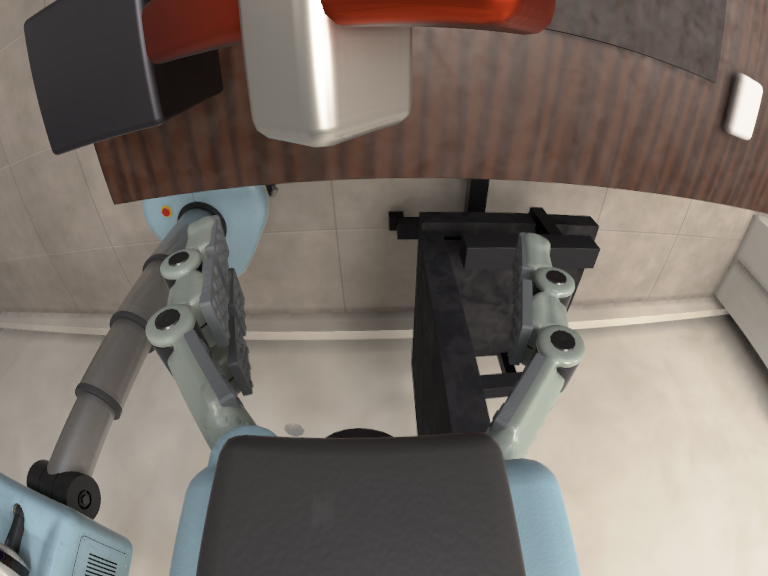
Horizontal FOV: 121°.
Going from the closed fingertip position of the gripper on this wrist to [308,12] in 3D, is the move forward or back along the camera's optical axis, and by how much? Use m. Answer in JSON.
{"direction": "back", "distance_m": 0.056}

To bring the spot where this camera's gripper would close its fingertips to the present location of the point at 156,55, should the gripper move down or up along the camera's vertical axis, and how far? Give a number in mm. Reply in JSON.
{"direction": "up", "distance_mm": 140}

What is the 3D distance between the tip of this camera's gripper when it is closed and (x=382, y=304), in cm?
163.3

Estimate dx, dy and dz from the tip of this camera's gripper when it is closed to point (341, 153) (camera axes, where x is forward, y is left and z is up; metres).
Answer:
(0.372, 0.059, 0.188)

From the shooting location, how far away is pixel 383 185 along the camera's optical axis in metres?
1.373

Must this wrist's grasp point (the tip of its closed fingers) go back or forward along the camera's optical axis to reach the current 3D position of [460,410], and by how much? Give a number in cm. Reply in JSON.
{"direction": "forward", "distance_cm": 35.7}

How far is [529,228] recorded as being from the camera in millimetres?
905

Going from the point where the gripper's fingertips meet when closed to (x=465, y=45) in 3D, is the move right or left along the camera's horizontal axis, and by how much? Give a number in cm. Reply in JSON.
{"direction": "right", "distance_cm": 11.7}

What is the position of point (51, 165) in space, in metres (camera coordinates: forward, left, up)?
(1.166, 1.623, 0.598)

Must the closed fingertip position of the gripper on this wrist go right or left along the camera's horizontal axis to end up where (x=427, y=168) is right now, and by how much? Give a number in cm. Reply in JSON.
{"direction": "right", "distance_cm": 7.2}

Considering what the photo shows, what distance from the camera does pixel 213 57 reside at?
0.326 metres

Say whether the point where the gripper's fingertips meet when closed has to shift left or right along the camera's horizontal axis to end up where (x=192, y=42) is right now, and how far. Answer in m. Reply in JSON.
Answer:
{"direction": "left", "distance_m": 0.096}

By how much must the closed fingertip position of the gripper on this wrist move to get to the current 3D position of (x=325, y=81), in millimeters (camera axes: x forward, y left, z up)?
(-40, 15, 54)

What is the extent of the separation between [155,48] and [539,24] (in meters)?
0.228

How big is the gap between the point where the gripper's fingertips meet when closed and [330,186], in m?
1.299

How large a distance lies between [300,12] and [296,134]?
0.045 meters

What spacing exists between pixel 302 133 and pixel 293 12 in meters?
0.044

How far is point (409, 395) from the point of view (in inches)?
61.46

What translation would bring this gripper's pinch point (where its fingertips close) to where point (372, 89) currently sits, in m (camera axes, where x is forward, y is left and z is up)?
(-0.024, 0.000, 0.060)

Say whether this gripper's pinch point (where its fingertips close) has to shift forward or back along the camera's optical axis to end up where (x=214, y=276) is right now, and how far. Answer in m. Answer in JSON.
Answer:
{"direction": "back", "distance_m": 0.042}
